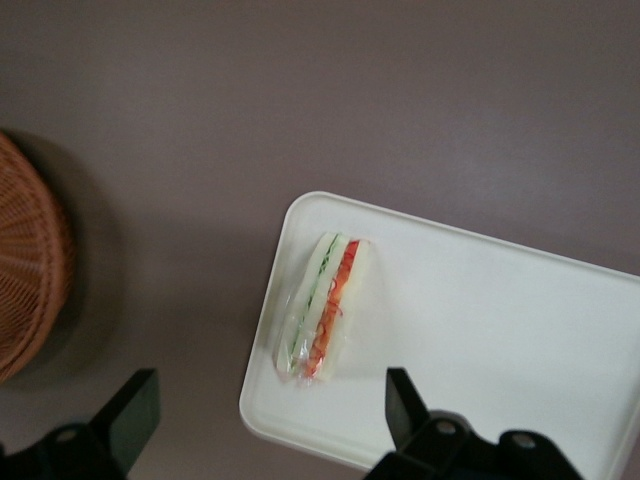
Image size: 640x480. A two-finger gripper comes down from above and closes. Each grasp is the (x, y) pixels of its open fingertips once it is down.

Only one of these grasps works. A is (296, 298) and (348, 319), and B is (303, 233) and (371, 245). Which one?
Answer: A

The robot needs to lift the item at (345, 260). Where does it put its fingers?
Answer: [[282, 309], [359, 323]]

